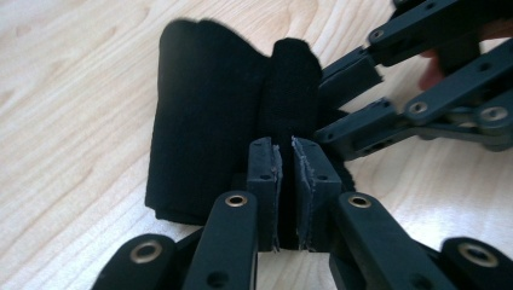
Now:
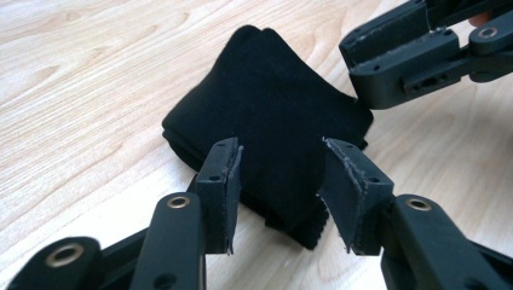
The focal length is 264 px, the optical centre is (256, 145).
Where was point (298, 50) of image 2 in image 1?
[272, 32]
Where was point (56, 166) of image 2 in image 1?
[22, 204]
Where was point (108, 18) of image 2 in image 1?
[62, 27]
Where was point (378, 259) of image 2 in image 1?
hidden
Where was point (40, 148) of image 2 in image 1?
[3, 186]
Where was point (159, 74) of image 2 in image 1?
[124, 82]
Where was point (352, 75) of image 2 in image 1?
moved
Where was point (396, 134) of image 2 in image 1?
hidden
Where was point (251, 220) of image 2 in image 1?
hidden
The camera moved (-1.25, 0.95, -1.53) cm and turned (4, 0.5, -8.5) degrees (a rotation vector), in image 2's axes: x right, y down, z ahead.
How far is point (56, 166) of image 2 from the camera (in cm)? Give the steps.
In image 1: (22, 204)
Lens distortion: small
With the camera's turn undone = (22, 204) rotated by (-4, -0.5, 8.5) degrees = (7, 188)
Shift in x = 7 - 56 = -49 px
Pixels from centre = 7 - 256 = -249 px
Depth = (focal length * move right - pixels from centre * move ahead) / shift = (264 * (-1.25) - (-249) * (-1.53)) / (-49) = (-330 - 380.97) / (-49) = -710.97 / (-49) = 14.5 cm
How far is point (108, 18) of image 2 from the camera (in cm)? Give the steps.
In image 1: (62, 27)
Lens distortion: small
With the camera's turn undone = (62, 27) rotated by (-4, -0.5, 8.5) degrees = (82, 21)
Shift in x = 82 - 108 = -26 px
Pixels from centre = 82 - 256 = -174 px
Depth = (focal length * move right - pixels from centre * move ahead) / shift = (264 * (-1.25) - (-174) * (-1.53)) / (-26) = (-330 - 266.22) / (-26) = -596.22 / (-26) = 22.9 cm
